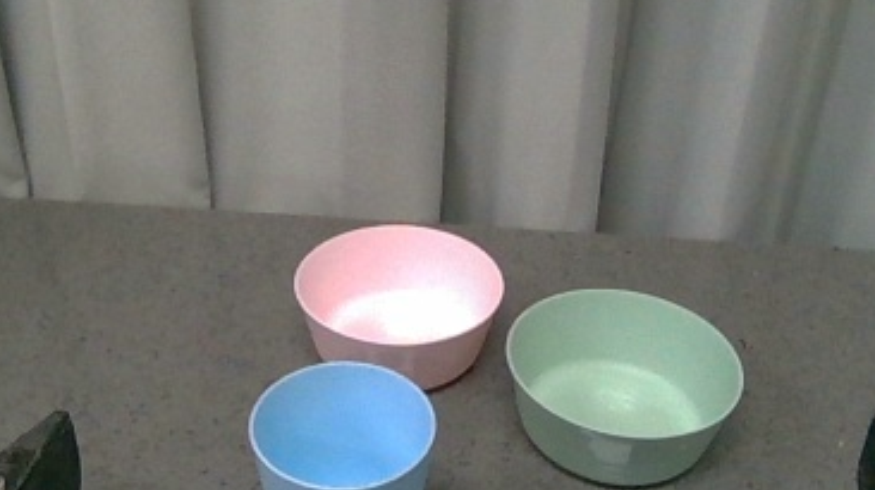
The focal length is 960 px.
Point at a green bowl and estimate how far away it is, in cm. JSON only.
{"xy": [627, 381], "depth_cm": 53.4}
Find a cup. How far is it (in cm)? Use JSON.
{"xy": [340, 433], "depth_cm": 43.6}
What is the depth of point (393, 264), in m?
0.603
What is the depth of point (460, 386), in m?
0.536
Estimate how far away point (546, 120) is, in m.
0.656
